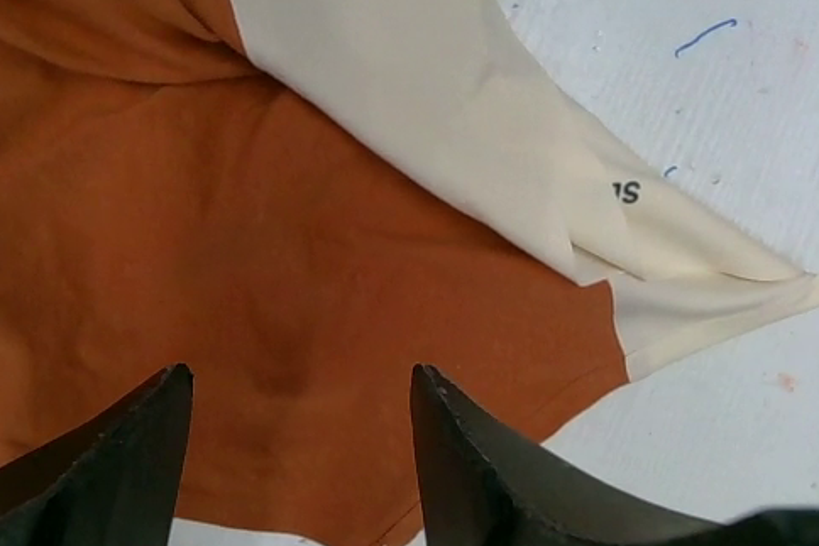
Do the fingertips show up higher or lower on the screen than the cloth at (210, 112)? Lower.
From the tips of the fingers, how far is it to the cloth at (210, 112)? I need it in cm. 8.5 centimetres.
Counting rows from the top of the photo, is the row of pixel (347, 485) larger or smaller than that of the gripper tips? Larger.
